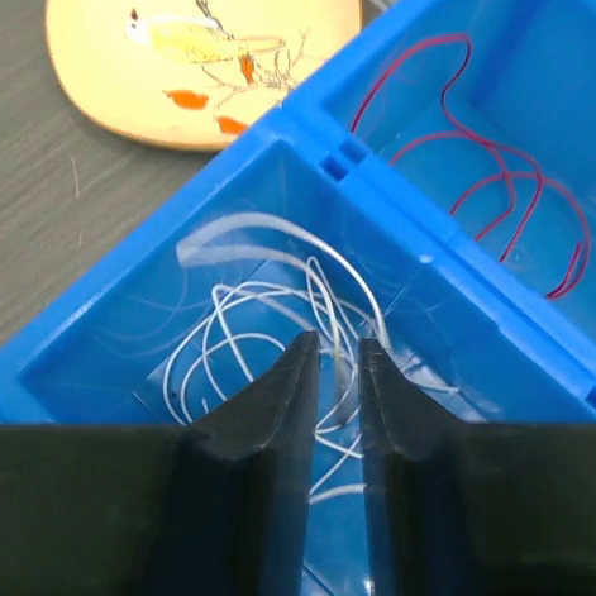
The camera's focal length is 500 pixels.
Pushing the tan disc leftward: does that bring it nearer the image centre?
no

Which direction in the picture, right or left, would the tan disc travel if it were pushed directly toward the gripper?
right

